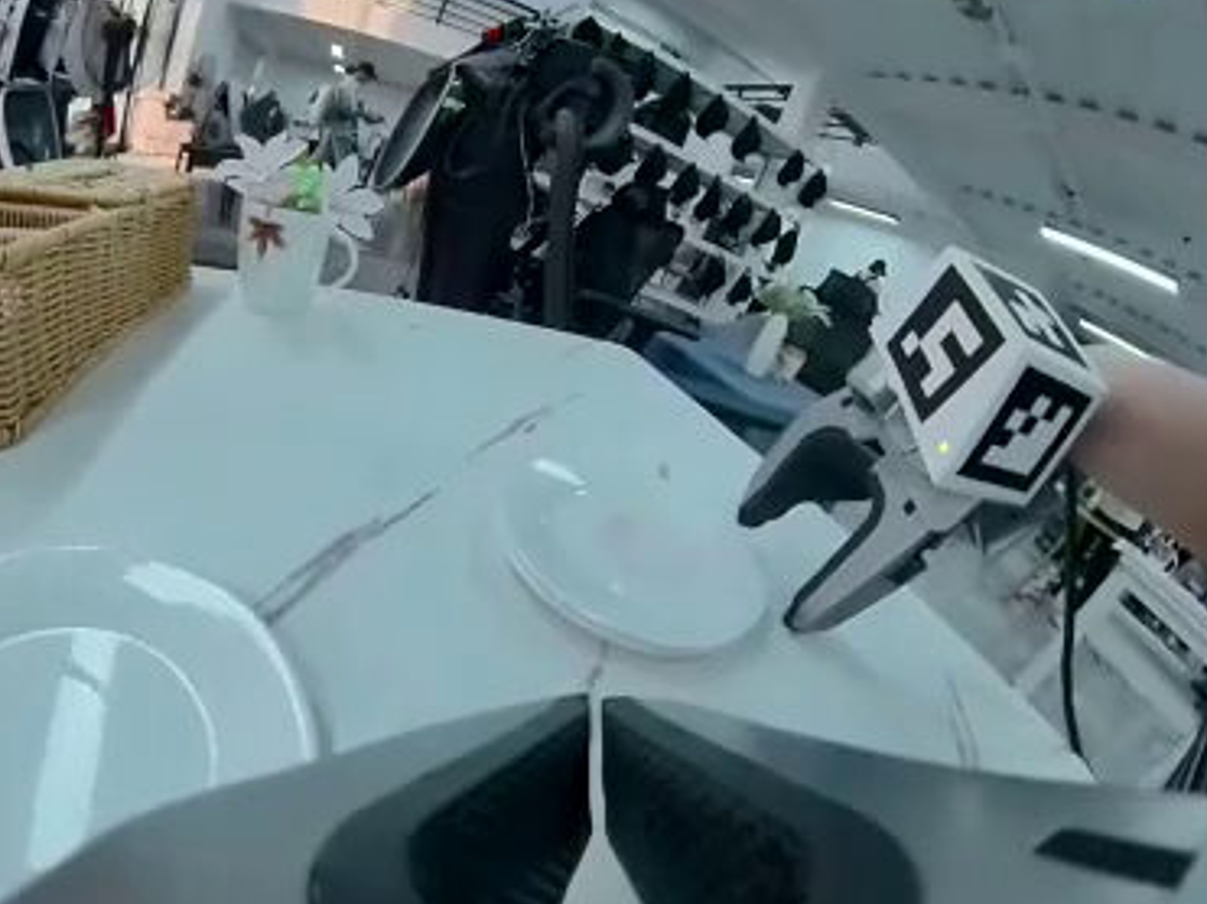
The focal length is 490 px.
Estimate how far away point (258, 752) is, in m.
0.116
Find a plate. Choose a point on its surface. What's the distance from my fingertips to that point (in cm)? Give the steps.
Where the fingertips would meet: pixel (622, 675), depth: about 11.0 cm
Plate: pixel (652, 570), depth: about 26.2 cm
Ahead = object depth - fingertip depth = 26.2 - 11.0 = 15.2 cm
Right of the fingertips: about 2.6 cm
Down from the fingertips: about 1.2 cm
Straight-line distance = sqrt(ahead^2 + right^2 + down^2) = sqrt(15.2^2 + 2.6^2 + 1.2^2) = 15.5 cm
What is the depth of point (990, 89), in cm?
226.2
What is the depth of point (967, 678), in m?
0.270
